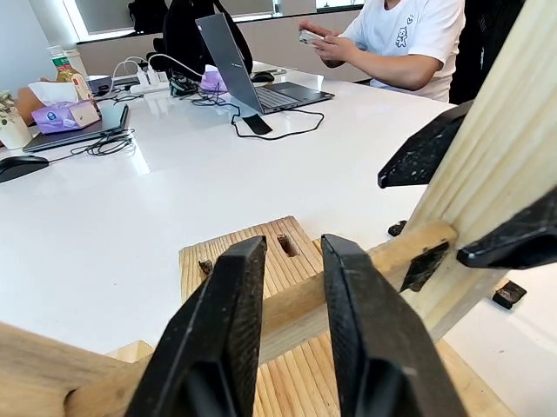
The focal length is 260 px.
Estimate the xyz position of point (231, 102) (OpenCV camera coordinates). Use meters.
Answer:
(-0.174, -0.392, 0.840)

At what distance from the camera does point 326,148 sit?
499mm

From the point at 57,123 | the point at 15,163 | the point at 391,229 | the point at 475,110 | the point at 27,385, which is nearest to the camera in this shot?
the point at 27,385

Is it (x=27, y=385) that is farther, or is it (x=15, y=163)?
(x=15, y=163)

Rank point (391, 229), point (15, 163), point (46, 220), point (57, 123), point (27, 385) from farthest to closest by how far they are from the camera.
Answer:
point (57, 123), point (15, 163), point (46, 220), point (391, 229), point (27, 385)

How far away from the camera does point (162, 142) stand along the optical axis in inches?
24.10

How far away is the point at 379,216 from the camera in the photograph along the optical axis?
0.324 meters

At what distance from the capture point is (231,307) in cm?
6.2

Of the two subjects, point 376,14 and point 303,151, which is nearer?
point 303,151

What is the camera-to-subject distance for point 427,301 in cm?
12.2

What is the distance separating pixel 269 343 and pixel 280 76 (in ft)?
3.879

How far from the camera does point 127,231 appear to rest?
353mm

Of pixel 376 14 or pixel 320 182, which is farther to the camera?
pixel 376 14

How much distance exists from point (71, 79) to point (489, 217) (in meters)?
1.006

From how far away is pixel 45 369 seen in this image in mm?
68

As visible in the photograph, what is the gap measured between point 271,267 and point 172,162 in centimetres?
38.4

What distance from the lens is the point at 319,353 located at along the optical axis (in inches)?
7.05

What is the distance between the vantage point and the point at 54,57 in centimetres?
71.8

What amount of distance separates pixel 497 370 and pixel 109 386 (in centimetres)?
22.5

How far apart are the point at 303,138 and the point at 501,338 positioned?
0.461m

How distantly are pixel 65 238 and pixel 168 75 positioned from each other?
0.959m

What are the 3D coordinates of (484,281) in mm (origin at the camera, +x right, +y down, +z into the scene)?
(79, 22, 106)

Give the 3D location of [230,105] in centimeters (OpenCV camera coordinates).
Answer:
(-17.6, -37.6, 82.3)
